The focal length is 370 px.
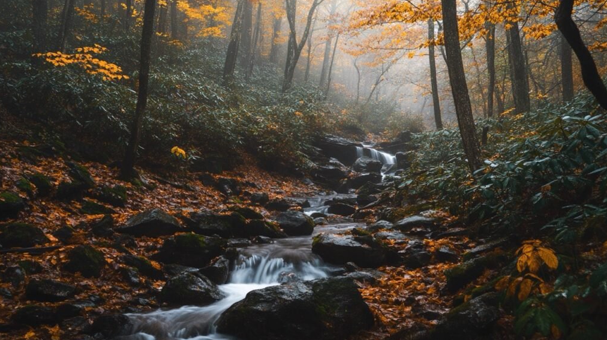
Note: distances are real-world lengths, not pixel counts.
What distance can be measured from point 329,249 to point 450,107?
51.9 meters

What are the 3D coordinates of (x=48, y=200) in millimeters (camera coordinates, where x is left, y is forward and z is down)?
(4655, 6692, 560)

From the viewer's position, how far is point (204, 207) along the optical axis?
31.1 ft

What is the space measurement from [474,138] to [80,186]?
7.85 meters

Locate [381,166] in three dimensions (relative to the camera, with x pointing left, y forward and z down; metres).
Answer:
(-3.99, 18.58, -0.18)

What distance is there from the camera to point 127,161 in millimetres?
8819

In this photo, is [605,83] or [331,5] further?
[331,5]

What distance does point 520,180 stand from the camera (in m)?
4.53

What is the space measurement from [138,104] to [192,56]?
12.1 metres

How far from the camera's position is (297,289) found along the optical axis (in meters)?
4.59

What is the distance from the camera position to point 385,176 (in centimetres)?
1599

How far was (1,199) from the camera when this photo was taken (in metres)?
5.61

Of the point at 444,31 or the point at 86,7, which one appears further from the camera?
the point at 86,7

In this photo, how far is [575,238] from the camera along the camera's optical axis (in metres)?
3.13

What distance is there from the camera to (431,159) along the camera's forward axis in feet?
40.6

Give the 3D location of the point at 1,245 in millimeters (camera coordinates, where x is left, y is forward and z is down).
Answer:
(4110, 4983, 1029)

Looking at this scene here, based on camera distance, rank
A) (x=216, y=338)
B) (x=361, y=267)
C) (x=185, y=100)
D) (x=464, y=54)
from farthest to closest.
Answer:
(x=464, y=54) → (x=185, y=100) → (x=361, y=267) → (x=216, y=338)

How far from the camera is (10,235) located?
5.17 m

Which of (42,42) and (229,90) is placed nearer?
(42,42)

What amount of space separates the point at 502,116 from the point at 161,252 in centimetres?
1368

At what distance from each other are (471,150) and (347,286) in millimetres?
4070

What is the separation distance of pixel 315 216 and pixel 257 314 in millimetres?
6795

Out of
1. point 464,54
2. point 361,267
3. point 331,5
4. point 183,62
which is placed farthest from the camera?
point 331,5
